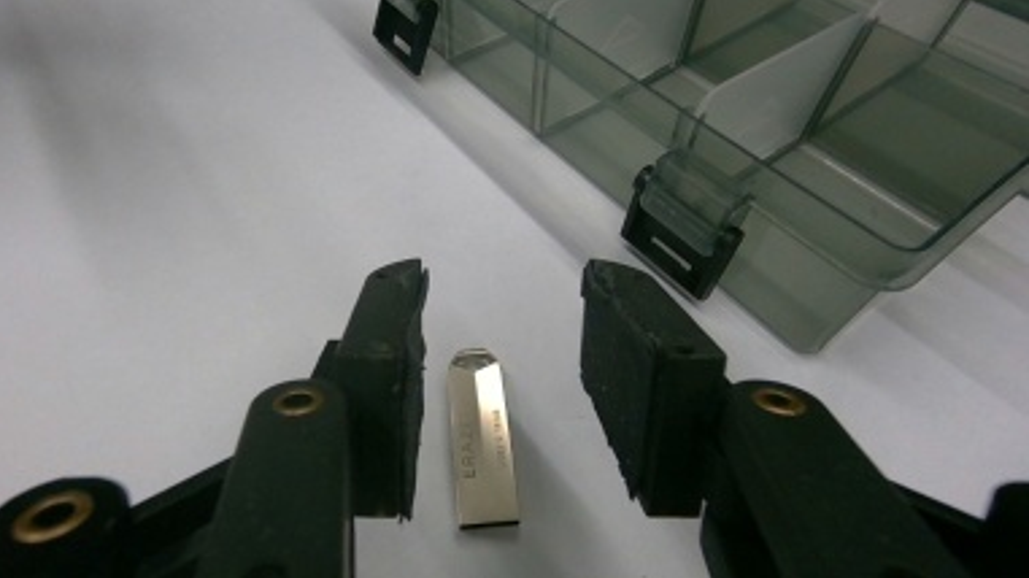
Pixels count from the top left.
Does the photo show a silver USB stick? Return JSON. -> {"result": true}
